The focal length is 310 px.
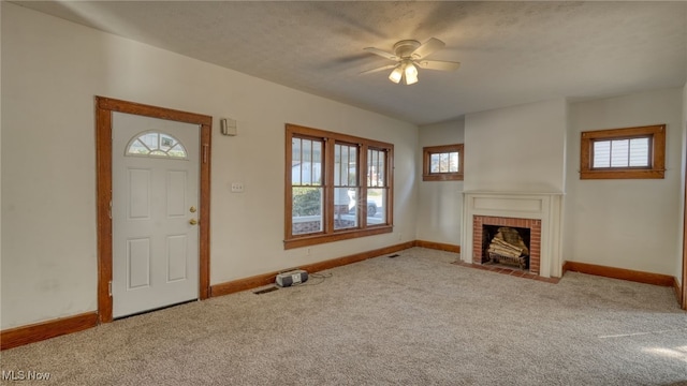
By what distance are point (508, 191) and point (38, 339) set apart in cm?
592

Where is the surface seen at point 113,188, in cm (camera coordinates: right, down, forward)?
(-219, -5, 296)

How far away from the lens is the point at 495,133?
5.29 m

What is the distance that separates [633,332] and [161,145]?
4.93 m

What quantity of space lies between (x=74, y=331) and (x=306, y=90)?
3.74 m

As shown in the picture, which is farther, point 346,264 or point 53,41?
point 346,264

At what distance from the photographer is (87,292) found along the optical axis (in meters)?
2.84

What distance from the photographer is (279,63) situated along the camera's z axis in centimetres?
354

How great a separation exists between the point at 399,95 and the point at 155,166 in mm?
3369

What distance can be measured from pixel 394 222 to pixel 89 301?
4871mm

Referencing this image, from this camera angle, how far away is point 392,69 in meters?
3.58

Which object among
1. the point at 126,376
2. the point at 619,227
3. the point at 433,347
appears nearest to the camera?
the point at 126,376

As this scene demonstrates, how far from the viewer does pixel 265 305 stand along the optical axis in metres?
3.44

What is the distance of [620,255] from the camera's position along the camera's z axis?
4.59 metres

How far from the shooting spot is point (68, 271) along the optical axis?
2.74m

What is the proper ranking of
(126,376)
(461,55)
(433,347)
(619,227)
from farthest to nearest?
(619,227), (461,55), (433,347), (126,376)

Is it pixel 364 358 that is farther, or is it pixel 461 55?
pixel 461 55

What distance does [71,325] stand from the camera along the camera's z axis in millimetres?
2740

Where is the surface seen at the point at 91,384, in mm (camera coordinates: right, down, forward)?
(-1656, 1260, 2049)

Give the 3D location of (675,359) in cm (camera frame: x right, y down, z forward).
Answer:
(256, 129, 240)

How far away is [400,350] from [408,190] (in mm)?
4508

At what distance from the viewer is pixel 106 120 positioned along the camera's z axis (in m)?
2.91

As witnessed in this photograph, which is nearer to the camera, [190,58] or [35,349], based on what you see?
[35,349]
